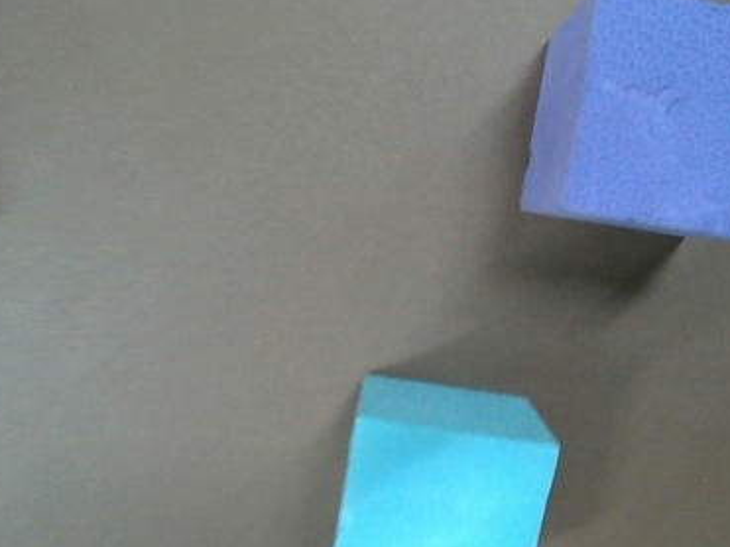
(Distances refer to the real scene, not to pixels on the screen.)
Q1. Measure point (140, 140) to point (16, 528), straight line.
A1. Around 14.7 cm, point to point.

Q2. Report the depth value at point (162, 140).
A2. Close to 26.2 cm.

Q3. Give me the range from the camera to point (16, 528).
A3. 27.7 cm or so.

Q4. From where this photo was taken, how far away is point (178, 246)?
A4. It's 26.5 cm away.

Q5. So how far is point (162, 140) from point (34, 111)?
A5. Somewhere around 4.3 cm.

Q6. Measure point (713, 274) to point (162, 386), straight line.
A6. That's roughly 19.6 cm.

